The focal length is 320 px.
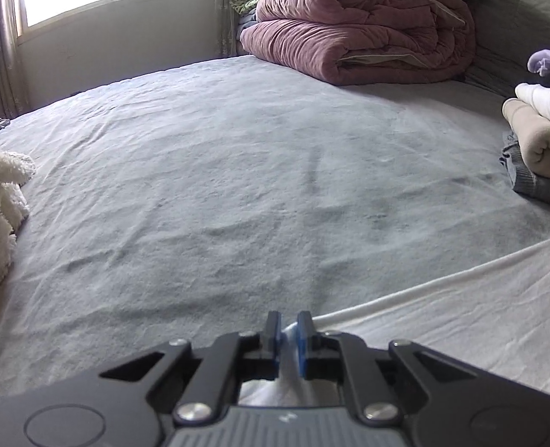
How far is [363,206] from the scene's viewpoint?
0.250m

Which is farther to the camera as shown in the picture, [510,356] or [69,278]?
[69,278]

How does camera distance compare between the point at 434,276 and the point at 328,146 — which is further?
the point at 328,146

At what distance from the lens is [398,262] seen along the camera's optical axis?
195 mm

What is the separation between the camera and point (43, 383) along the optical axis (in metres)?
0.128

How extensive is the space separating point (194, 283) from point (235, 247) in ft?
0.132

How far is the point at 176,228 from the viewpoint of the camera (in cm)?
23.7

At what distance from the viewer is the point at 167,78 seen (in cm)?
85.9

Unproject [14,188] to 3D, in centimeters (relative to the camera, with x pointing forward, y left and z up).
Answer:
(25.8, 28.2, 4.3)

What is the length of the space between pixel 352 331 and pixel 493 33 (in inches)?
36.54

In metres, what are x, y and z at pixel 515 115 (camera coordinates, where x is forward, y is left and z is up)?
(0.286, -0.284, 0.135)

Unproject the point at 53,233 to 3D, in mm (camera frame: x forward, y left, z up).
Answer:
(245, 207, -5)

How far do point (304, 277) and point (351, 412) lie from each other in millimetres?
132

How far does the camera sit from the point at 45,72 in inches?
62.68

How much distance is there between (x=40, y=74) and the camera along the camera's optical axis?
5.186ft

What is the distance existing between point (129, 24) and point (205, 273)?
222.3 cm

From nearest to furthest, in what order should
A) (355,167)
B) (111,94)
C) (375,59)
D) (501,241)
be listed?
1. (501,241)
2. (355,167)
3. (375,59)
4. (111,94)

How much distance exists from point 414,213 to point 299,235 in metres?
0.099

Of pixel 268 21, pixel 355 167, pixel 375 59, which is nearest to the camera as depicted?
pixel 355 167

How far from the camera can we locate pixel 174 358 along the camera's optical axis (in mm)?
78

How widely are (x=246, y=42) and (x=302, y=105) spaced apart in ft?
2.221

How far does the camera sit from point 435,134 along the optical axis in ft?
1.246

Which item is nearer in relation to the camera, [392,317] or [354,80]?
[392,317]
